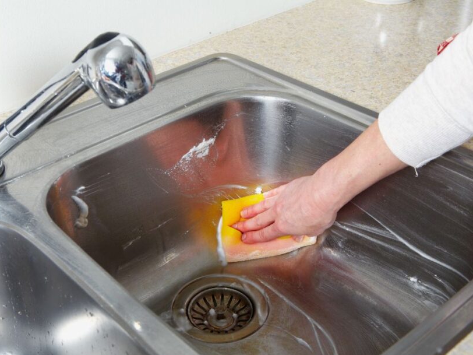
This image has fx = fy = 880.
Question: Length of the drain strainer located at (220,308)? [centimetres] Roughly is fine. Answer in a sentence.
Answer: The longest measurement of the drain strainer located at (220,308) is around 11 cm.

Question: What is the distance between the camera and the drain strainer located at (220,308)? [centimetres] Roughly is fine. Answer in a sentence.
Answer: The drain strainer located at (220,308) sits 104 cm from the camera.

